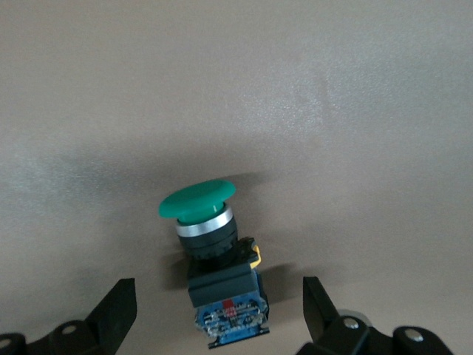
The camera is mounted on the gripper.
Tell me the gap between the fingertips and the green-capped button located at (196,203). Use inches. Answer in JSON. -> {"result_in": 2.3}
